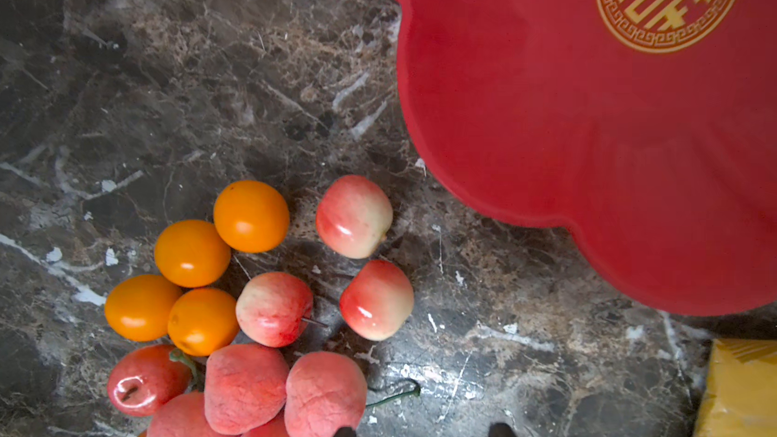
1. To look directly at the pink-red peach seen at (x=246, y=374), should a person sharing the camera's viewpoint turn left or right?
left
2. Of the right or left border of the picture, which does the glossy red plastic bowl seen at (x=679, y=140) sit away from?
left
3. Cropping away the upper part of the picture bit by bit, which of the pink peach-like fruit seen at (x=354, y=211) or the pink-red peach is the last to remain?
the pink-red peach
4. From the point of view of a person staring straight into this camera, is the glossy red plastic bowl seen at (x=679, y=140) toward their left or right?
left
